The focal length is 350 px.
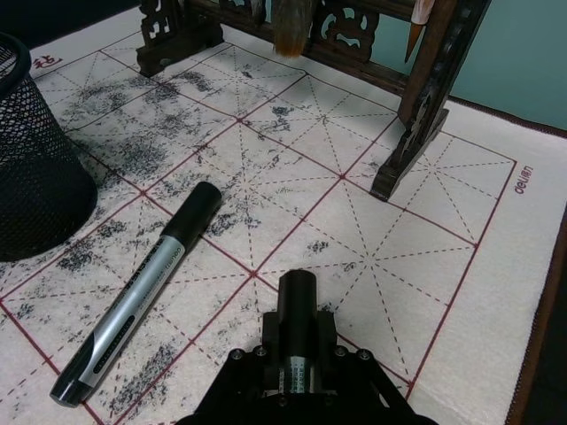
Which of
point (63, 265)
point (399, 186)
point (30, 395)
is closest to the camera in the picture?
point (30, 395)

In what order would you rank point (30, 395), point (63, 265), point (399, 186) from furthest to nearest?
point (399, 186)
point (63, 265)
point (30, 395)

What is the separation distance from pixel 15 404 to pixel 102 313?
0.05 meters

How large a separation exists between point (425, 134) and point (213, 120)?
0.543ft

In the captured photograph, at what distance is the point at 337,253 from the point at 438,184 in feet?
0.32

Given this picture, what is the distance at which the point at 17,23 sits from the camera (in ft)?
1.29

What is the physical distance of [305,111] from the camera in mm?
303

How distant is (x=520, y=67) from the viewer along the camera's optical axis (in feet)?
0.93

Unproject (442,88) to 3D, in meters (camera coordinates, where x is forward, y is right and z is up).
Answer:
(0.208, 0.097, 0.074)

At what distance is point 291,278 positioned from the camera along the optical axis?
167 millimetres

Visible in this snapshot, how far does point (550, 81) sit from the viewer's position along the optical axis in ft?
0.91

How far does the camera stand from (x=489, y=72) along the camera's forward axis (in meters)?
0.30

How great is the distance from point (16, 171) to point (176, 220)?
8.2 centimetres

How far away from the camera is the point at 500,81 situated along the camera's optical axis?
0.971 feet

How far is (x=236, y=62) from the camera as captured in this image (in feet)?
1.15

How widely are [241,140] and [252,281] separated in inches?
4.87

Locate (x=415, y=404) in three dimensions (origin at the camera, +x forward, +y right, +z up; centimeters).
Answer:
(16.2, 6.3, -9.0)

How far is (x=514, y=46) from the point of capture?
0.909 ft

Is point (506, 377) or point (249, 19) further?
point (249, 19)

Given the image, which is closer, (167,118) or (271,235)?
(271,235)

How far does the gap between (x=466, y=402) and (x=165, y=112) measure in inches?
11.36

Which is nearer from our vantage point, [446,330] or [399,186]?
[446,330]

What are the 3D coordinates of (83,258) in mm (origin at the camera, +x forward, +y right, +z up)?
(207, -118, -28)
